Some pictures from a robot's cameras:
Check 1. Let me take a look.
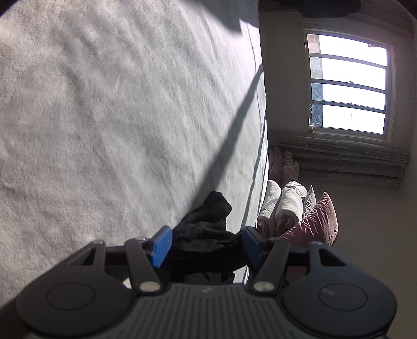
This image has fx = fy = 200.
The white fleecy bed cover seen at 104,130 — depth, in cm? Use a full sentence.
Along the camera's viewing axis, the white fleecy bed cover seen at 104,130 is 10.9 cm out.
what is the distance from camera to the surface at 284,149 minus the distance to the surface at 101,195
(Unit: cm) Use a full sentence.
The difference in camera distance, the surface at 284,149 minus the surface at 101,195, is 217.2 cm.
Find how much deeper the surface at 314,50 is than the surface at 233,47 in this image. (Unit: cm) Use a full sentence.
The front-to-back separation from the surface at 233,47 back to the surface at 314,50 is 132.5 cm.
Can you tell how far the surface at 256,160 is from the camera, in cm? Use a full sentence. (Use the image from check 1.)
The z-distance from the camera to the surface at 256,160 is 83.5 cm.
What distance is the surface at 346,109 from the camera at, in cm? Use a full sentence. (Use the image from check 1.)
Relative to the camera, the surface at 346,109 sits at a depth of 199.8 cm.
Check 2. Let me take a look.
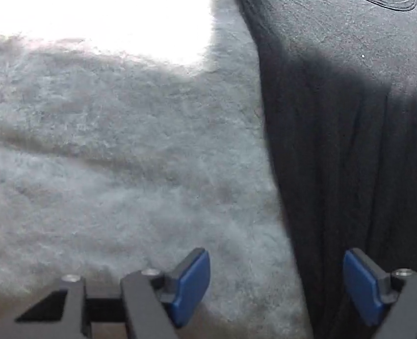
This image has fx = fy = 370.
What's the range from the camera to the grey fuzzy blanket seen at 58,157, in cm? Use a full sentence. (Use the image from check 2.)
The range from the camera to the grey fuzzy blanket seen at 58,157 is 20.1 cm.
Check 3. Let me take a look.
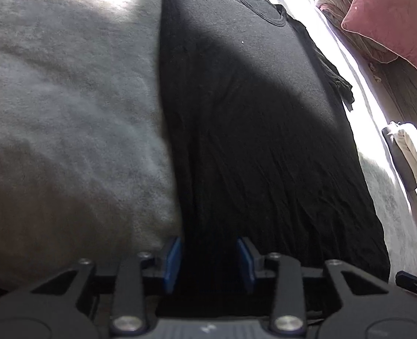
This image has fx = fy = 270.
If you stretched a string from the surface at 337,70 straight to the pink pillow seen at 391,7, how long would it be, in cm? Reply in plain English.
Straight-line distance, the surface at 337,70 to the pink pillow seen at 391,7: 59.3 cm.
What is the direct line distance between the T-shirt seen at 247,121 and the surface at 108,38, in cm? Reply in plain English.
Straight-line distance, the T-shirt seen at 247,121 to the surface at 108,38: 14.5 cm.
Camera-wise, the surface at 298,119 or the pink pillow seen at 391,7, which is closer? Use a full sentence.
Between the pink pillow seen at 391,7 and the surface at 298,119, the nearer to the camera turns out to be the surface at 298,119.
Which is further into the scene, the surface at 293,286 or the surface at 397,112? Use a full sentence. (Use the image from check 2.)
Between the surface at 293,286 and the surface at 397,112, the more distant from the lens is the surface at 397,112.
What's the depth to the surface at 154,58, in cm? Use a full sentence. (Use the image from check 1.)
The depth at the surface at 154,58 is 14.3 cm.
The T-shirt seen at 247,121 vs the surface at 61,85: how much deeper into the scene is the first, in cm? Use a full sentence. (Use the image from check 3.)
How much farther the T-shirt seen at 247,121 is than the surface at 61,85 from the camera: 9.9 cm.
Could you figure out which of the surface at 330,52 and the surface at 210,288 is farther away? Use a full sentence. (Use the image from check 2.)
Between the surface at 210,288 and the surface at 330,52, the one that lies farther from the camera is the surface at 330,52.
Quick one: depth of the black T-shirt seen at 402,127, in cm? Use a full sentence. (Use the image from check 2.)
The depth at the black T-shirt seen at 402,127 is 26.8 cm.
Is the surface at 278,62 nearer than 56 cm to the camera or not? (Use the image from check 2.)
yes
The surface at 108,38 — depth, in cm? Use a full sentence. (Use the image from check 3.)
The surface at 108,38 sits 19.6 cm from the camera.
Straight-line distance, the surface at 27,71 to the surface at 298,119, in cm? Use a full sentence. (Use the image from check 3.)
A string stretched from the surface at 27,71 to the surface at 298,119 would measure 29.2 cm.
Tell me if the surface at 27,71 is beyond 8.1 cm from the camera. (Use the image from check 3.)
yes
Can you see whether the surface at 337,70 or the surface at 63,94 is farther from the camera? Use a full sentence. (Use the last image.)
Of the surface at 337,70 and the surface at 63,94, the one sitting further away is the surface at 337,70.
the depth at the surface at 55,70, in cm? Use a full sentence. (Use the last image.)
From the lens, the surface at 55,70 is about 15.5 cm away.
